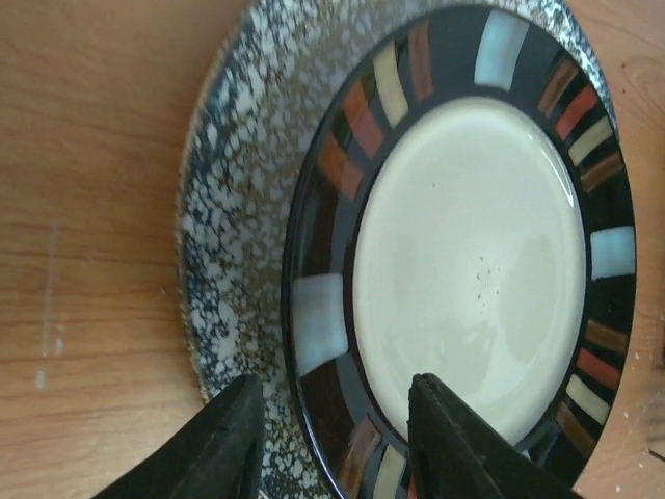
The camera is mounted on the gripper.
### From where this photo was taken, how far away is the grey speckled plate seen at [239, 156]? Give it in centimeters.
roughly 12.7 centimeters

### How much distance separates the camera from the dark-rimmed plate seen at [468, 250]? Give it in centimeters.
roughly 18.1 centimeters

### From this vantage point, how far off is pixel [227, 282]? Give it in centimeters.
roughly 12.5 centimeters

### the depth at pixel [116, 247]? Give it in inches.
roughly 4.7 inches

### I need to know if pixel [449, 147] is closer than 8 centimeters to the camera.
no

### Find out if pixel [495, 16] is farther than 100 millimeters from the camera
yes

